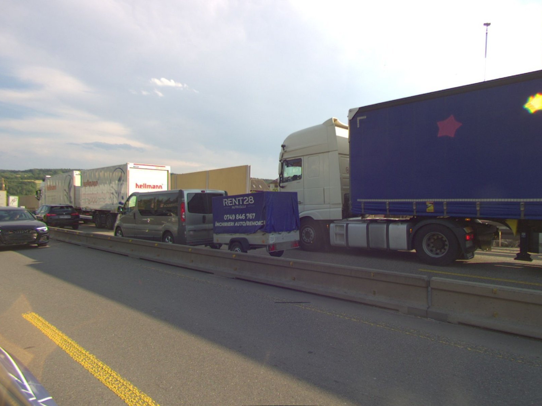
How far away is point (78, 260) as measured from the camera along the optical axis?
957 cm

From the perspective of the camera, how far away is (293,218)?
24.5ft

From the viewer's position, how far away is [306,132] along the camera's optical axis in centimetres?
1043

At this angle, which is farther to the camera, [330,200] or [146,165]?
[146,165]

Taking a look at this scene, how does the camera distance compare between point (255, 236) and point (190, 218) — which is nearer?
point (255, 236)

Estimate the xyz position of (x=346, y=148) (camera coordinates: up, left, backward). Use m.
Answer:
(1.49, -2.11, -9.34)

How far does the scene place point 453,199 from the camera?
24.4 feet

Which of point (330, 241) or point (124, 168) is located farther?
point (124, 168)

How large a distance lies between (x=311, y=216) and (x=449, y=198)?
10.3 feet

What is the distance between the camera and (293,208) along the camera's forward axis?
750 cm

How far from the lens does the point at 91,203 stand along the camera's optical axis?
22.6 m

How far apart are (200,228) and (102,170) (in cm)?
1465

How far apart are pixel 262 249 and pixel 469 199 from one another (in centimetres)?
470

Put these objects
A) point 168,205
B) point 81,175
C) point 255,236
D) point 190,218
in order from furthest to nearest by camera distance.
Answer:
point 81,175, point 168,205, point 190,218, point 255,236

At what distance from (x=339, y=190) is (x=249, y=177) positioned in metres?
16.0

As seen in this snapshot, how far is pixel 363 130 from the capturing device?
8976 mm

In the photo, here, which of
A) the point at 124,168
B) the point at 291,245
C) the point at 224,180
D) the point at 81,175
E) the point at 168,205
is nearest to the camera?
the point at 291,245

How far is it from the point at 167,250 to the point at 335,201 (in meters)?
4.72

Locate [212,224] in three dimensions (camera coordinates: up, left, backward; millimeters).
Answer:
(-593, 1628, -9596)

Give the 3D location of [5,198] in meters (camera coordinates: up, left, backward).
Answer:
(0.64, 40.80, -53.88)

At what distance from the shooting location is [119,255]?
406 inches

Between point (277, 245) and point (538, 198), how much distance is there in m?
5.29

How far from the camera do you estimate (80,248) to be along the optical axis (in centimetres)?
1213
